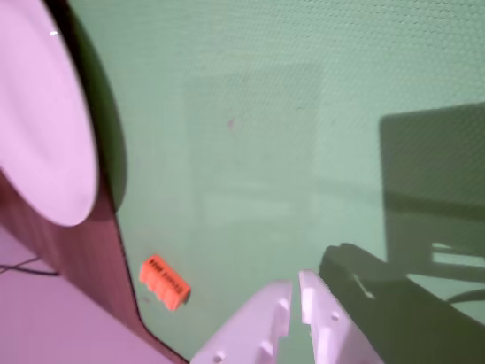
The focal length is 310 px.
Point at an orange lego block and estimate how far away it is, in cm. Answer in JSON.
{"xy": [162, 280], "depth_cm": 20.8}
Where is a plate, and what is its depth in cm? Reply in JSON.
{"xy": [48, 149], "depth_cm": 25.4}
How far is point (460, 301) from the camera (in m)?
0.104
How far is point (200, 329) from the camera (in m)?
0.222
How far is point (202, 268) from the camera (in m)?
0.190
